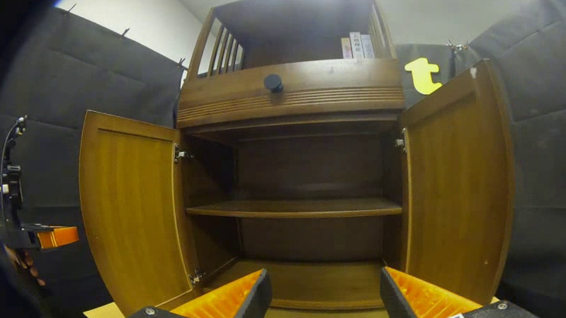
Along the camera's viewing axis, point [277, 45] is 88.4 centimetres out.
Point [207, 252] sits 60.1 centimetres from the camera.
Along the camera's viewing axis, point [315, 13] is 66.7 centimetres out.
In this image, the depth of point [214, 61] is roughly 69.1 centimetres.
